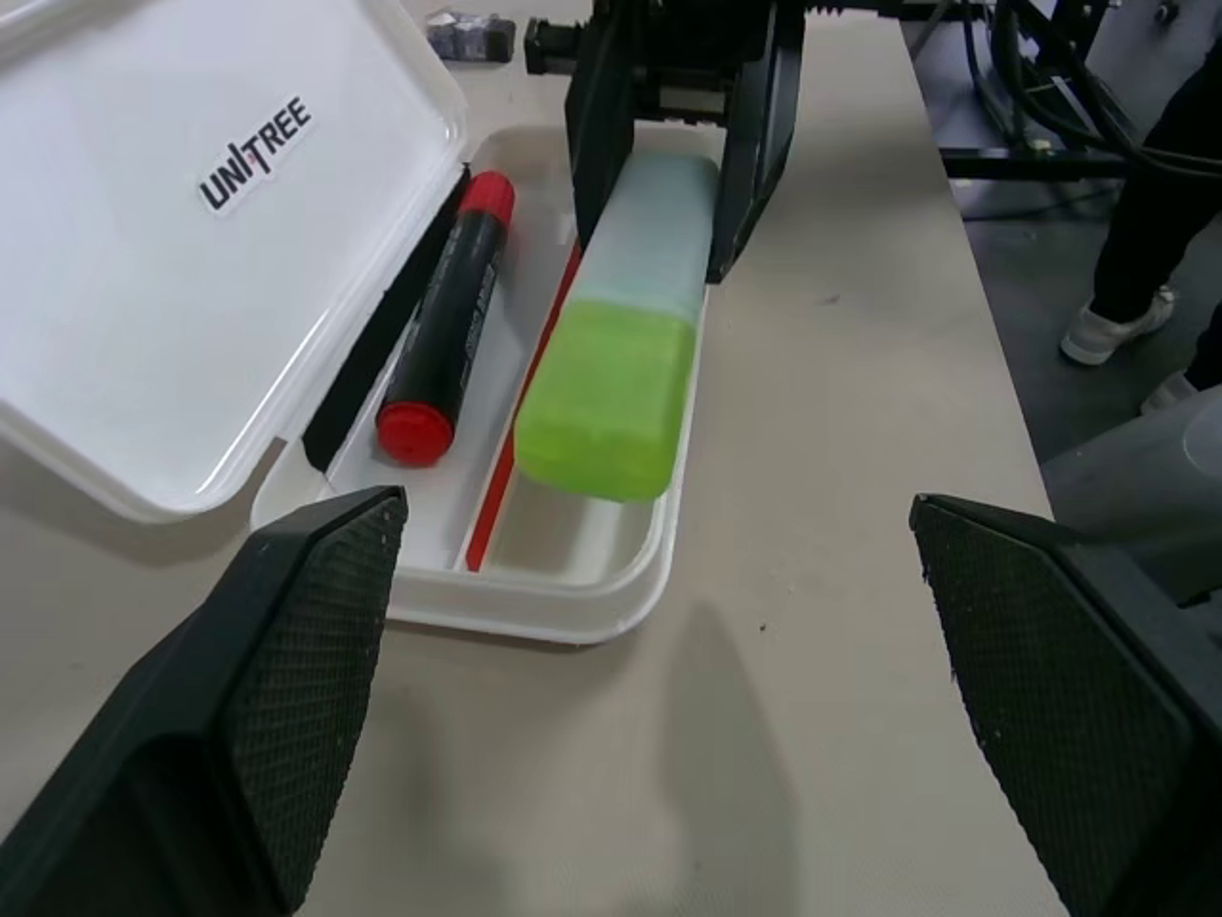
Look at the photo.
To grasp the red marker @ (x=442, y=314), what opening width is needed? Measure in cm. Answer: 1.7
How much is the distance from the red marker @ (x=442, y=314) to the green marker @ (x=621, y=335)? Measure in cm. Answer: 7.9
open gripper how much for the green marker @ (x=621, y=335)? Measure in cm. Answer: 2.7
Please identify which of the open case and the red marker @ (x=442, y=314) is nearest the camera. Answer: open case
